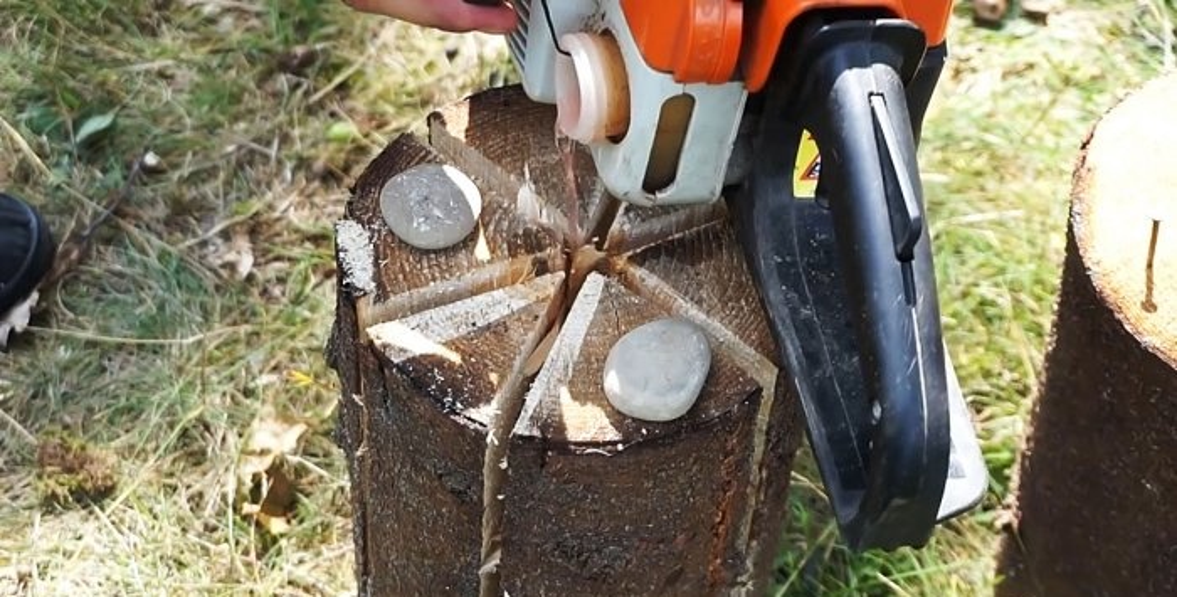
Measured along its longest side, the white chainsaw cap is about 5 centimeters.
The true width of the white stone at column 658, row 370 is 6 centimeters.
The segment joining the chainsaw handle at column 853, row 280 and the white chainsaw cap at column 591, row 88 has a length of 18 centimeters.
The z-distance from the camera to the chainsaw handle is 97 centimeters.
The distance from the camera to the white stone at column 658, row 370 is 108 centimeters.
